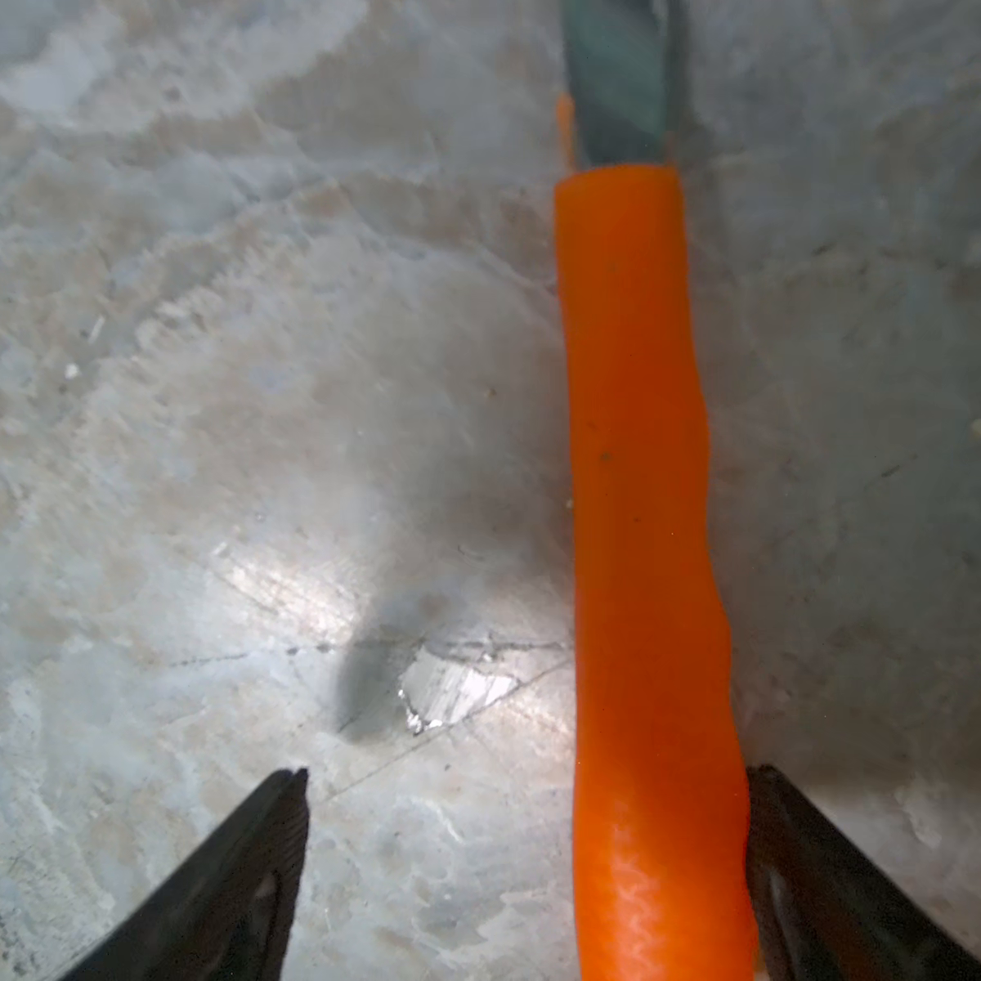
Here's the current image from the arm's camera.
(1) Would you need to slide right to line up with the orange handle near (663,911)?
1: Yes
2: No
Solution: 1
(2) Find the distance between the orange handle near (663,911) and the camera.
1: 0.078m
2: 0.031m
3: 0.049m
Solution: 1
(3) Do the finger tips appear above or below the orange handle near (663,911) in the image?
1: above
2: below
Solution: 1
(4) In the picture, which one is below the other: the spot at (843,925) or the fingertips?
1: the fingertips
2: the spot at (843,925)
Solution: 2
